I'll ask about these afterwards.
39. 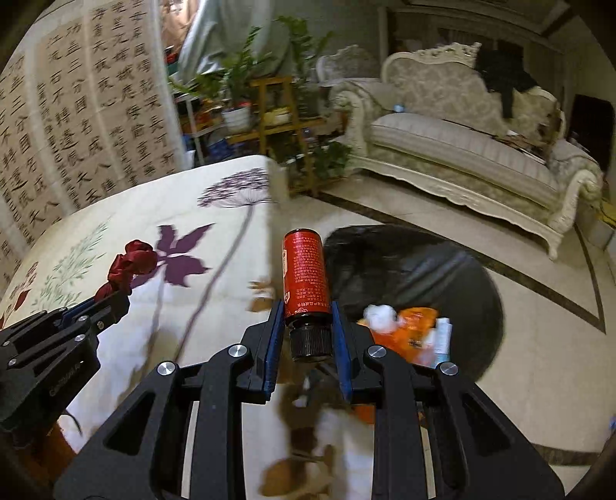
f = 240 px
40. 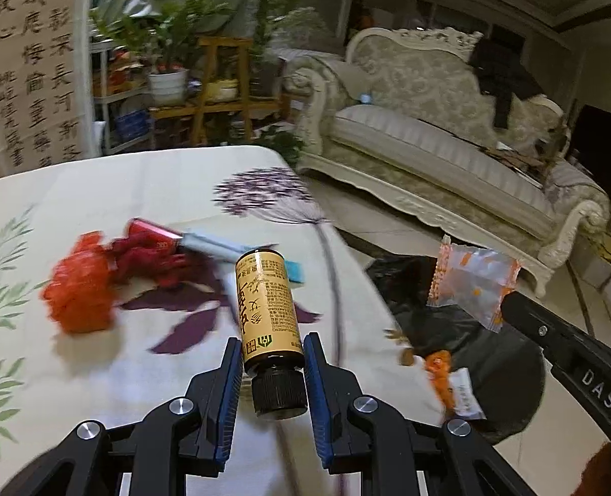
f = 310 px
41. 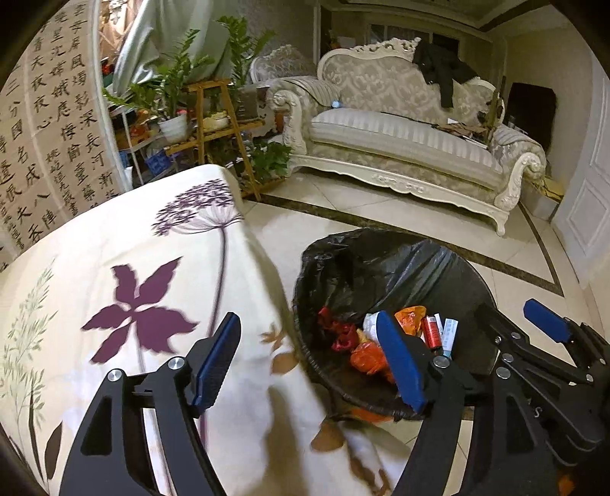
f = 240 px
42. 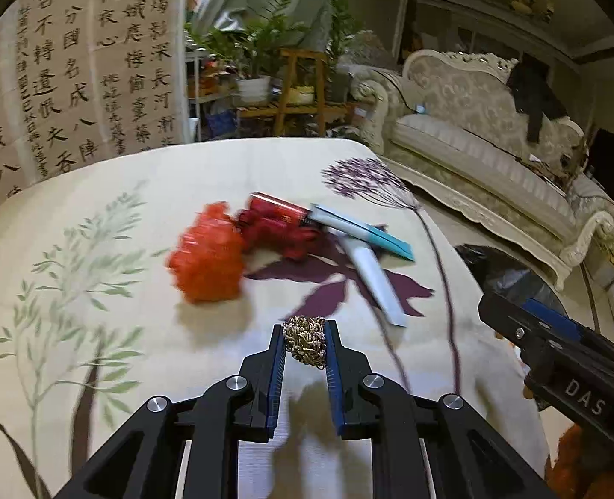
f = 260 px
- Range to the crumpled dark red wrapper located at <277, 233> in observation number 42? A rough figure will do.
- Approx. 185 mm.
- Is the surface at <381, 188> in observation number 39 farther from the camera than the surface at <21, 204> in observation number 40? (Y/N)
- Y.
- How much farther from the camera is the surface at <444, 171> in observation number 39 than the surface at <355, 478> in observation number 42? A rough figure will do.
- 1097 mm.
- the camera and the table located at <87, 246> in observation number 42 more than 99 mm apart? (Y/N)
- Y.
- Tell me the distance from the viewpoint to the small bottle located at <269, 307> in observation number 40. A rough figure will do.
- Approx. 116 mm.
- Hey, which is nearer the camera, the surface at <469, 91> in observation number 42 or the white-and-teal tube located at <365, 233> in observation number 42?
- The white-and-teal tube located at <365, 233> in observation number 42.
